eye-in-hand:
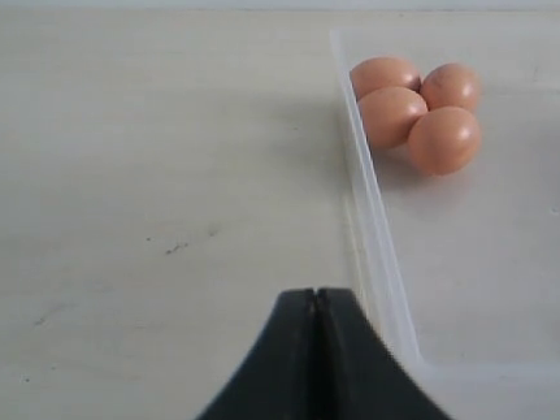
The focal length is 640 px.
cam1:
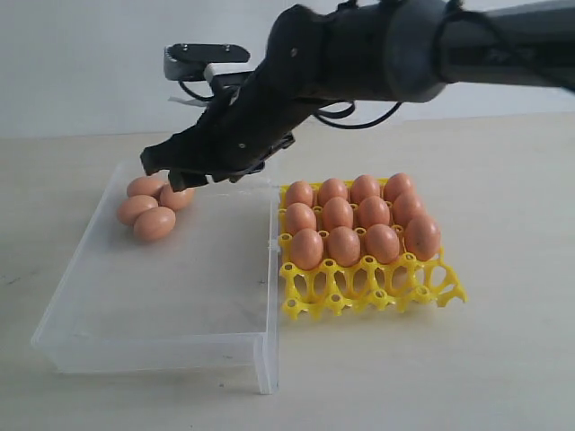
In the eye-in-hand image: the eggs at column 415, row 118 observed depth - 40.4 centimeters.
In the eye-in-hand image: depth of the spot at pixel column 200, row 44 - 55.9 centimeters.
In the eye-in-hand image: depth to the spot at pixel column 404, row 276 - 34.9 centimeters.
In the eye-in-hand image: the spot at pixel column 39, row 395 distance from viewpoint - 29.3 centimeters.
